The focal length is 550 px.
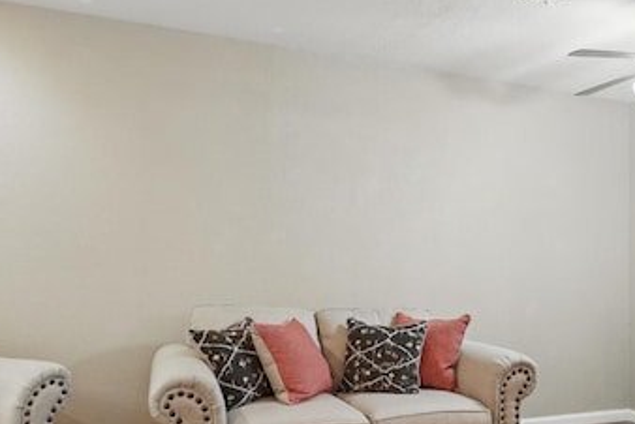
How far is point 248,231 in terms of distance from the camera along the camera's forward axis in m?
3.38

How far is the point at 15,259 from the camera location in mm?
3026

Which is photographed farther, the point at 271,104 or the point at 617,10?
the point at 271,104

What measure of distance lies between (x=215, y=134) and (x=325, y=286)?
115cm

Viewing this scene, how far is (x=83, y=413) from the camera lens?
3018 millimetres

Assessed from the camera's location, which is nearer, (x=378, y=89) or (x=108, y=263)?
(x=108, y=263)

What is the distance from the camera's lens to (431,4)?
2950 mm

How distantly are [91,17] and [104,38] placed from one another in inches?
4.9

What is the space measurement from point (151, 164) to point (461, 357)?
2.08 metres

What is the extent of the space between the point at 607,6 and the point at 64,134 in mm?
2972

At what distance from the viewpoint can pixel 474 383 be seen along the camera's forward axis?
2.70 metres

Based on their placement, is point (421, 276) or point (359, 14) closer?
point (359, 14)

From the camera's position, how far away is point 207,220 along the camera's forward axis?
3.32 metres

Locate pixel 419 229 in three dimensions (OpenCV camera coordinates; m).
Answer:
(0.71, 0.13, 3.70)

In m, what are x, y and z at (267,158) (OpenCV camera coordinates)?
(-0.29, -0.31, 3.46)

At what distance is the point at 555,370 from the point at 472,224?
1.29 meters

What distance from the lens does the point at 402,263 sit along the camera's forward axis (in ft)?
11.9

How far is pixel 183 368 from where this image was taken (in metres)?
2.27

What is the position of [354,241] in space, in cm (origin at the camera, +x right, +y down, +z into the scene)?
(25, 20, 356)

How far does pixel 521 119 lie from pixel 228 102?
6.97 feet

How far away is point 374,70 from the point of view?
3728 millimetres
